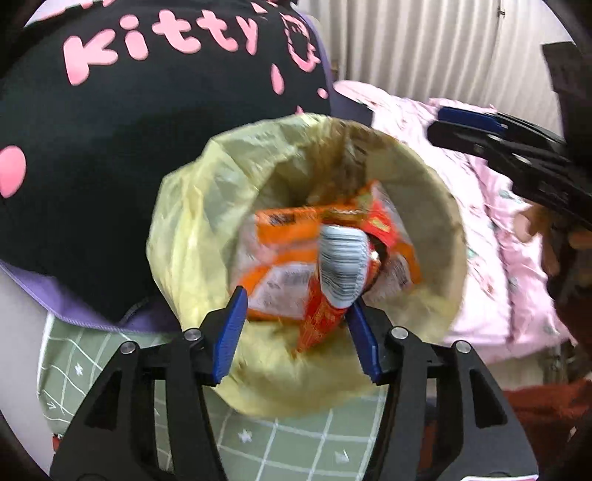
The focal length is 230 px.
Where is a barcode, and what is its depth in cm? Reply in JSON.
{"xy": [344, 259], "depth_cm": 8.6}
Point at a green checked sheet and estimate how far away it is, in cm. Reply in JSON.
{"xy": [344, 426], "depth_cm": 16.1}
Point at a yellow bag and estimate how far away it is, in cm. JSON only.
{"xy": [268, 164], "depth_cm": 18.4}
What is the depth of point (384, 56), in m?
1.219
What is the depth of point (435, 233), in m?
0.152
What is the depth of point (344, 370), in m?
0.095
